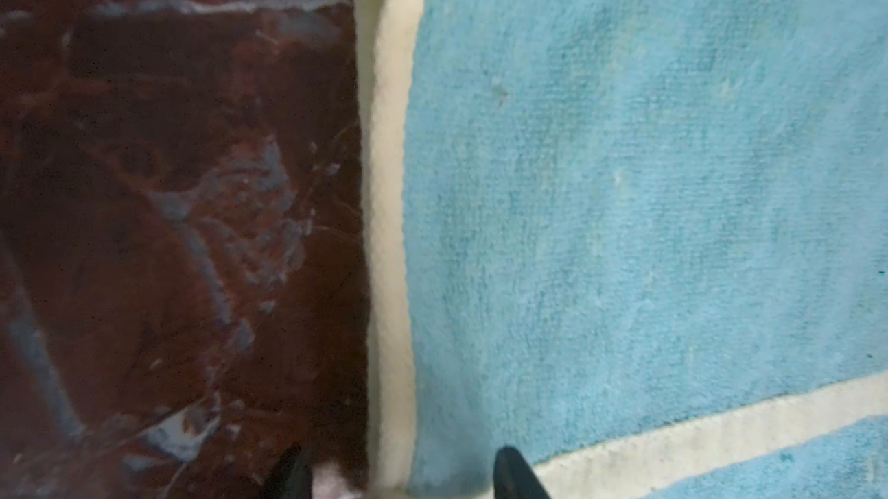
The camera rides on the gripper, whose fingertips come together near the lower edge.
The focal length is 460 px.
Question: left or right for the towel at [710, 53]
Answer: right

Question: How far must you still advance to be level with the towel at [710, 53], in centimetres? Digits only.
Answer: 4.2

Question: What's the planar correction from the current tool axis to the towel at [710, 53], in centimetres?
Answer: right: 6.8, up: 7.2

